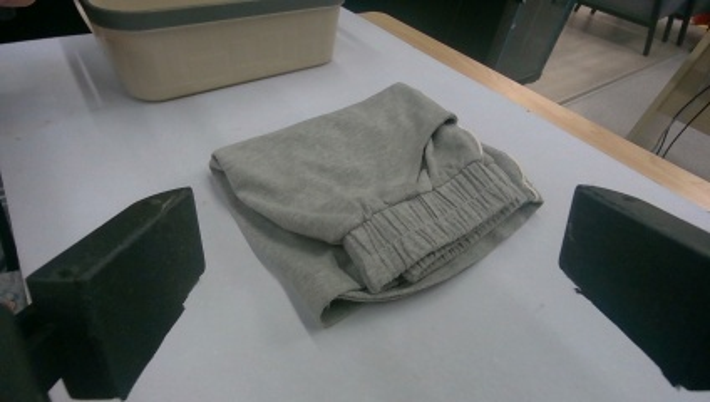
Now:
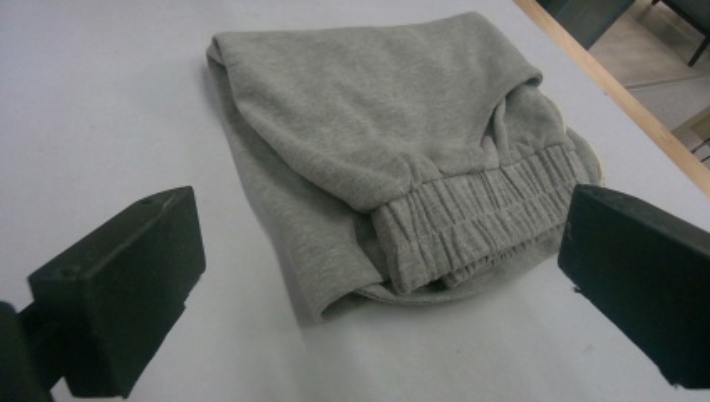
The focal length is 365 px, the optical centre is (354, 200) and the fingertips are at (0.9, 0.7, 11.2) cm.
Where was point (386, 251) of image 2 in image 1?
[357, 265]
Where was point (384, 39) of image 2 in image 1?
[333, 121]
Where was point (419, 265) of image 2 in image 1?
[381, 269]
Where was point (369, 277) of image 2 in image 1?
[348, 285]
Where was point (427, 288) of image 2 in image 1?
[395, 285]
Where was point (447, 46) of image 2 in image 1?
[382, 113]
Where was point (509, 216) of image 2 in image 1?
[446, 222]
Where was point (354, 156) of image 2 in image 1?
[322, 208]
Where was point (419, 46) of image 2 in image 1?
[360, 119]
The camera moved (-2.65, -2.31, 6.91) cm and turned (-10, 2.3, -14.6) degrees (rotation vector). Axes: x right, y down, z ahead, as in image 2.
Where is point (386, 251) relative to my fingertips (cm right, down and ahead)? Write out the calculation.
Same point in image 1: (357, 265)
Lens distortion: small
Corrected for the turn = (357, 265) rotated by (10, -2.3, 14.6) degrees = (334, 198)
Disparity in y = 198 − 251 = -53 px
Pixels from centre = 198 − 200 = -2 px
Depth = (focal length × move down − pixels from centre × move ahead) / disparity = (365 × (-2.31) − (-2) × 6.91) / (-53) = (-843.15 − (-13.82)) / (-53) = -829.33 / (-53) = 15.6 cm
Right of the camera = (x − centre x) × depth / focal length = (386 − 354) × 15.6 / 365 = 1.4 cm
Down from the camera = (y − centre y) × depth / focal length = (251 − 200) × 15.6 / 365 = 2.2 cm
From the fingertips = (right, down, depth) − fingertips = (1.4, 2.2, 15.6) − (0.9, 0.7, 11.2) = (0.5, 1.5, 4.4) cm
Is that point where the fingertips would close? no
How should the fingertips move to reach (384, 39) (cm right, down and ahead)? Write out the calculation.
Same point in image 1: (333, 121)
Lens distortion: small
Corrected for the turn = (333, 121) rotated by (10, -2.3, 14.6) degrees = (347, 46)
Disparity in x = 347 − 384 = -37 px
Pixels from centre = 347 − 354 = -7 px
Depth = (focal length × move right − pixels from centre × move ahead) / disparity = (365 × (-2.65) − (-7) × 6.91) / (-37) = (-967.25 − (-48.37)) / (-37) = -918.88 / (-37) = 24.8 cm
Right of the camera = (x − centre x) × depth / focal length = (384 − 354) × 24.8 / 365 = 2.0 cm
Down from the camera = (y − centre y) × depth / focal length = (39 − 200) × 24.8 / 365 = -10.9 cm
From the fingertips = (right, down, depth) − fingertips = (2.0, -10.9, 24.8) − (0.9, 0.7, 11.2) = (1.1, -11.6, 13.6) cm
Is that point where the fingertips would close? no
